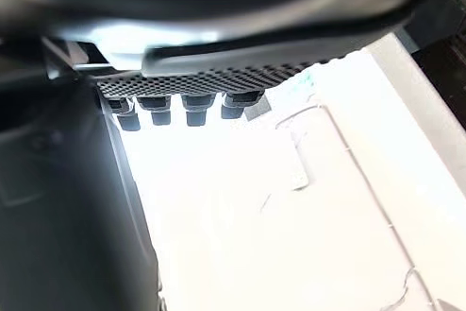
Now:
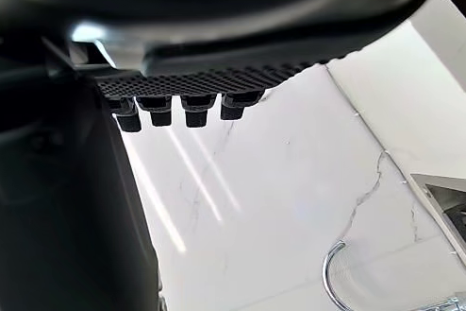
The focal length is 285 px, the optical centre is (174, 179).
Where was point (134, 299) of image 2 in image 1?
on the gripper
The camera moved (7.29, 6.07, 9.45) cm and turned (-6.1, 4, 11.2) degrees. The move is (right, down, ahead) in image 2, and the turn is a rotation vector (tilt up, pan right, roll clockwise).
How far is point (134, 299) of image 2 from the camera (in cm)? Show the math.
Same point in image 1: it moves with the camera, so can't triangulate
Depth by eye ≈ 6.4 cm
